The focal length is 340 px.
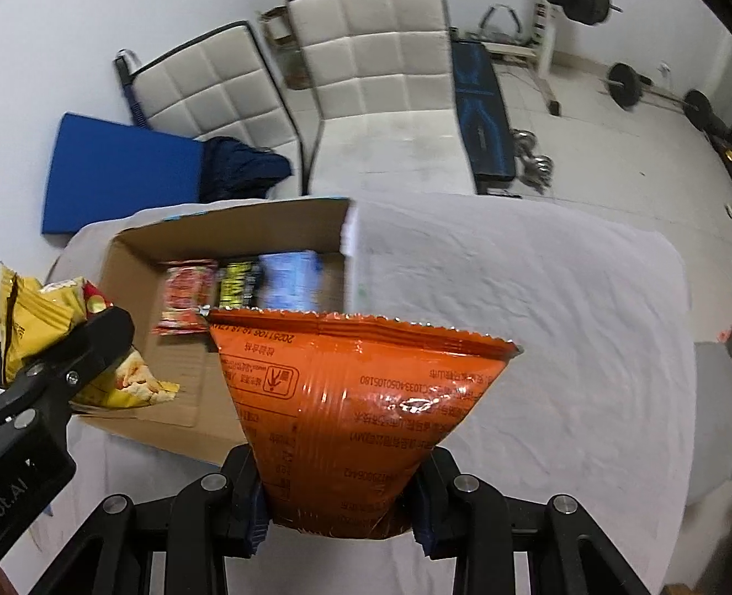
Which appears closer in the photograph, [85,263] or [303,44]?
[85,263]

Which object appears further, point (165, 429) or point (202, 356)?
point (202, 356)

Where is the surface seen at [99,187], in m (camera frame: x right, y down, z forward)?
(-0.594, -0.270, 0.566)

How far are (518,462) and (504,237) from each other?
25.4 cm

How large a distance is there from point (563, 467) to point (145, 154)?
3.307 feet

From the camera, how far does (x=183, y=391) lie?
37.6cm

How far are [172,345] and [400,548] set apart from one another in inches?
15.01

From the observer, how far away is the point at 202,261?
0.40 m

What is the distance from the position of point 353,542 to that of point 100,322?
32.8cm

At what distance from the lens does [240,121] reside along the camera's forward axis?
83.6cm

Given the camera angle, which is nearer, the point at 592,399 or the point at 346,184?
the point at 592,399

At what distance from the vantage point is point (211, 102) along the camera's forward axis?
762mm

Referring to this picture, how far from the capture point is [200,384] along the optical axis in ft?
1.24

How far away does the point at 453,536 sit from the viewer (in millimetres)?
61

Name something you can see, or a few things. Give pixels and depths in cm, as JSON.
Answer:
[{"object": "dark packet", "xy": [237, 284], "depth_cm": 39.2}, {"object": "box", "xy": [187, 397], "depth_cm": 37.2}, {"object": "orange snack bag", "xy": [358, 397], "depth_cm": 6.8}, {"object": "white-covered table", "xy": [535, 342], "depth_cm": 33.7}, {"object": "blue packet", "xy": [292, 279], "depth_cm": 35.2}]

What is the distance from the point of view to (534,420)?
0.31 meters

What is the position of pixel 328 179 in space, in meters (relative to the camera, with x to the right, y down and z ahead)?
(-0.093, -0.307, 0.837)

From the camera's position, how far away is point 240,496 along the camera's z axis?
67mm
